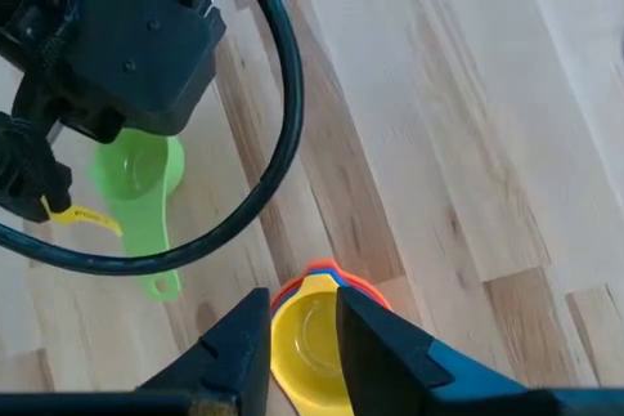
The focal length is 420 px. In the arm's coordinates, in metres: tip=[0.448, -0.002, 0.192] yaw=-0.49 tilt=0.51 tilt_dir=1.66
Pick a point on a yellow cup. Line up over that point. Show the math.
Yellow cup: at (309, 345)
Going straight down, the gripper lands at: (361, 275)
Gap right in the picture ≈ -0.028 m
Gap up in the picture ≈ -0.042 m
Picture right, in the arm's axes = (cos(yaw), sin(yaw)) = (cos(-0.49), sin(-0.49)) = (0.882, -0.471)
Picture up, in the arm's axes = (-sin(yaw), cos(yaw)) = (0.471, 0.882)
Move = gap right × picture right + gap up × picture up = -0.028 × (0.882, -0.471) + (-0.042) × (0.471, 0.882) = (-0.044, -0.024) m
Goal = tip + move = (0.448, -0.002) + (-0.044, -0.024) = (0.404, -0.026) m
Distance to move = √((-0.044)² + (-0.024)²) = 0.050 m
Lined up to begin with (within 0.02 m)? 0.050 ≥ 0.02, so no
